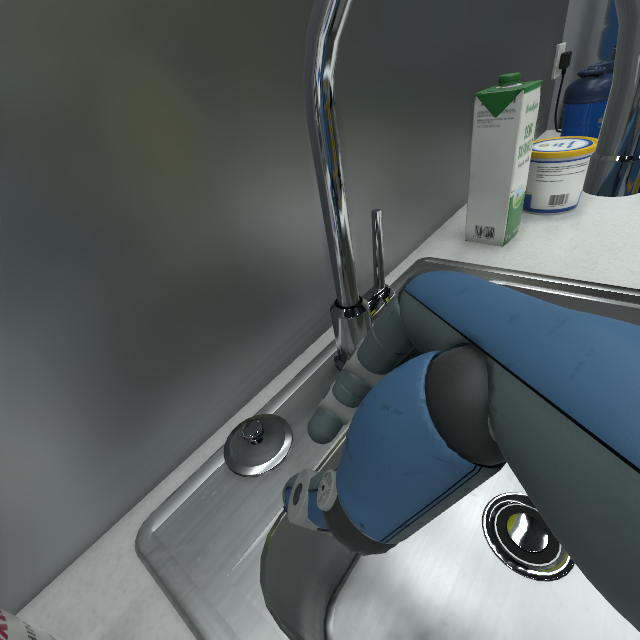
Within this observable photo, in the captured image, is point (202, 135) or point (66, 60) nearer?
point (66, 60)

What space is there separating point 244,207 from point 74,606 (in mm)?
337

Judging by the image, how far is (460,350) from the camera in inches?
4.65

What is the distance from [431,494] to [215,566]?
0.723ft

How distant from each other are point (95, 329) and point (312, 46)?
0.245 m

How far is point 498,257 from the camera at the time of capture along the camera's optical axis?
21.79 inches

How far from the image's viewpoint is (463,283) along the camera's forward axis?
14.7cm

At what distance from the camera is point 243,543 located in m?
0.269

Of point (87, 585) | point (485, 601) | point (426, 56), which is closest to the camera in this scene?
point (87, 585)

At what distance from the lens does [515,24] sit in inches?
28.30

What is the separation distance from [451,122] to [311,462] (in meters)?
0.600

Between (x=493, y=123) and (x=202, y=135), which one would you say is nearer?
(x=202, y=135)

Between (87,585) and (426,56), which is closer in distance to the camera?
(87,585)

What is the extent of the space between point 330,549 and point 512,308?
0.339 meters

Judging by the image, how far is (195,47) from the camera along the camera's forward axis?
25.4 centimetres

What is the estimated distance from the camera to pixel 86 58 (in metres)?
0.209

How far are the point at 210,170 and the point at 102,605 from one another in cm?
33.6

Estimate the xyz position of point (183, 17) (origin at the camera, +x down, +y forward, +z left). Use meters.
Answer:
(-0.209, 0.243, 0.095)

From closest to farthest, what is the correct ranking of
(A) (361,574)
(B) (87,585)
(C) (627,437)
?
(C) (627,437) < (B) (87,585) < (A) (361,574)

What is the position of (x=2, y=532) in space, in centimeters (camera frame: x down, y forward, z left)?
(14.4, 23.8, 21.5)

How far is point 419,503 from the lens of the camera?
0.394 ft

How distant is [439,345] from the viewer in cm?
13.5

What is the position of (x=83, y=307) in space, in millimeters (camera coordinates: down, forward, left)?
(-9, 241, 162)
